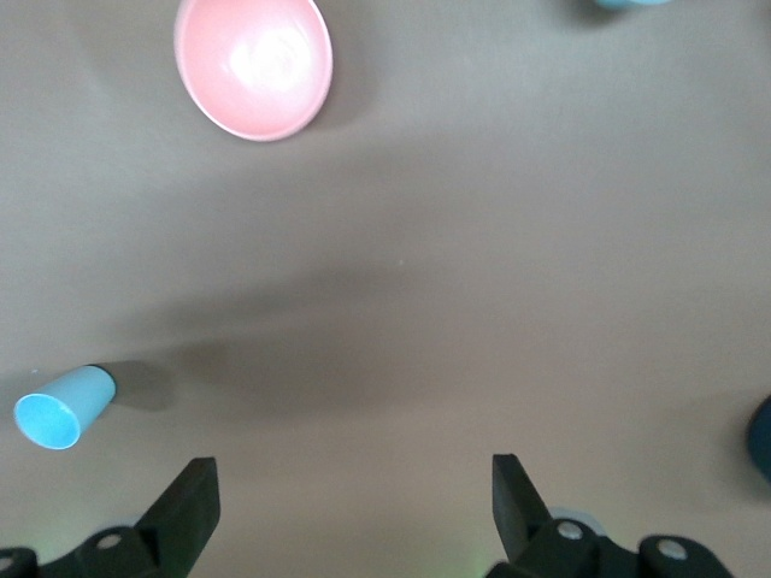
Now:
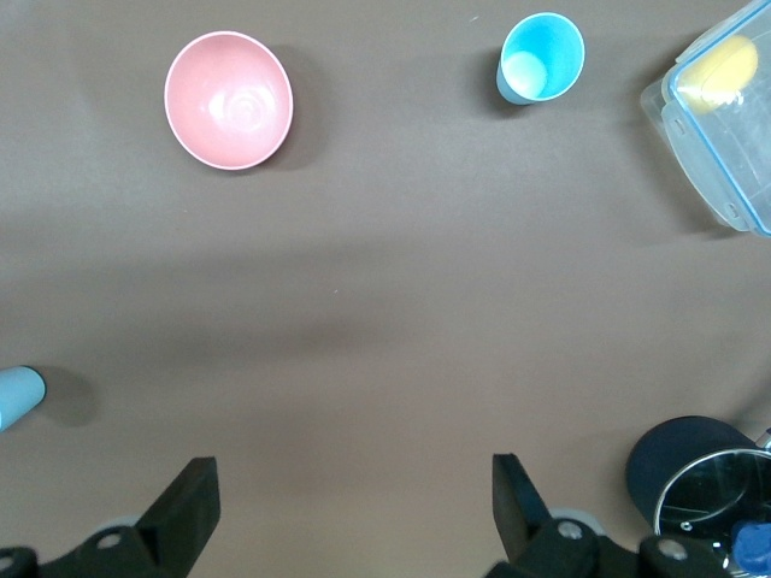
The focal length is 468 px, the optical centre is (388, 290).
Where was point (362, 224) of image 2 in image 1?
[425, 183]
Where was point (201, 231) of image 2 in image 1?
[244, 210]
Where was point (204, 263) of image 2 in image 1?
[252, 244]
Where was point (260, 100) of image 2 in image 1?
[290, 46]
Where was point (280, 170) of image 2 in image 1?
[323, 131]
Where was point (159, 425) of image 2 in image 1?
[232, 412]
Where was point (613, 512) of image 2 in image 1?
[728, 472]
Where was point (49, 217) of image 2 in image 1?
[83, 211]
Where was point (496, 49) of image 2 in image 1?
out of view
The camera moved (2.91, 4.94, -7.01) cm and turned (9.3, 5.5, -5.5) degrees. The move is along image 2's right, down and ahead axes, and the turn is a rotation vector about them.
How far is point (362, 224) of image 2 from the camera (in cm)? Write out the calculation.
Same point in image 1: (425, 183)
Lens distortion: small
With the camera's turn undone = (425, 183) rotated by (-9.3, -5.5, 5.5) degrees = (386, 263)
Disparity in y = 263 - 224 = 39 px
Pixels from centre = 263 - 290 = -27 px
Depth = (focal length * move down - pixels from centre * move ahead) / disparity = (468 * 4.94 - (-27) * (-7.01)) / 39 = (2311.92 - 189.27) / 39 = 2122.65 / 39 = 54.4 cm
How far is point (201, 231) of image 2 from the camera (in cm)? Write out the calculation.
Same point in image 1: (244, 210)
Lens distortion: small
With the camera's turn undone = (244, 210) rotated by (-9.3, -5.5, 5.5) degrees = (201, 269)
Disparity in y = 269 - 231 = 38 px
Pixels from centre = 269 - 290 = -21 px
Depth = (focal length * move down - pixels from centre * move ahead) / disparity = (468 * 4.94 - (-21) * (-7.01)) / 38 = (2311.92 - 147.21) / 38 = 2164.71 / 38 = 57.0 cm
